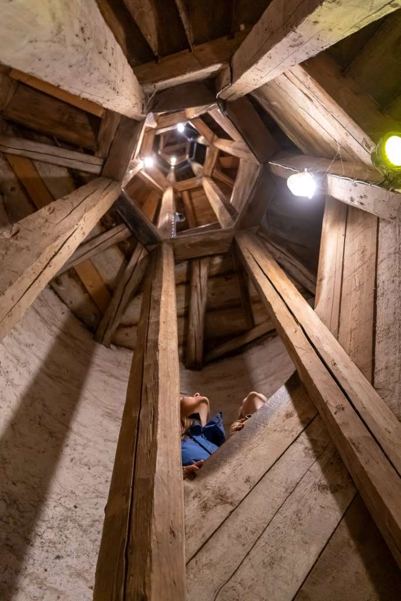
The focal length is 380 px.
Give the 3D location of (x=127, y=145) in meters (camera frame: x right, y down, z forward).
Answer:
(-0.59, -1.26, 3.06)

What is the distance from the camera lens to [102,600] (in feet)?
2.99

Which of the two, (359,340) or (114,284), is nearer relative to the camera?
(359,340)

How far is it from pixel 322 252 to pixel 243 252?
0.93m

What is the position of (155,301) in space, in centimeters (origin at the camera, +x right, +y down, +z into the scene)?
(-33, 1, 275)

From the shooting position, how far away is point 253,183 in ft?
12.3

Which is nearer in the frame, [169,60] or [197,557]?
[197,557]

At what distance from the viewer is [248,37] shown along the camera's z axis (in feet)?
7.09

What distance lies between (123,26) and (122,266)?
207cm

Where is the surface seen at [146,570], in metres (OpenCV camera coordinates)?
(-0.13, 0.67, 0.93)

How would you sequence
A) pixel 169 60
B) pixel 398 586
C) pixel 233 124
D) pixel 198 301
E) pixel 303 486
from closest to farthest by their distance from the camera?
pixel 398 586, pixel 303 486, pixel 169 60, pixel 233 124, pixel 198 301

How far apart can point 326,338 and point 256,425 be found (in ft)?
2.04

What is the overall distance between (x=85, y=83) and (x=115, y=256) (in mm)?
2320

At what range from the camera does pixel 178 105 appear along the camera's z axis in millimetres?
2979

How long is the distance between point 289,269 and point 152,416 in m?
2.69

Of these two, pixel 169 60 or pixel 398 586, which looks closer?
pixel 398 586

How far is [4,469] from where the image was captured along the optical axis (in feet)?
6.87

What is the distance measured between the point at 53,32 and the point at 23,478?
2162 mm

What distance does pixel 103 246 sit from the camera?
3646 millimetres

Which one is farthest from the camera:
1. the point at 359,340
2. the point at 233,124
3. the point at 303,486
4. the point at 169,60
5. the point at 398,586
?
the point at 233,124

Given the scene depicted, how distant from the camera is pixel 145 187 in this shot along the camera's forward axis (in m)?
6.68

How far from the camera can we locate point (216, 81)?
289 centimetres

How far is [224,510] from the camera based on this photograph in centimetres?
143
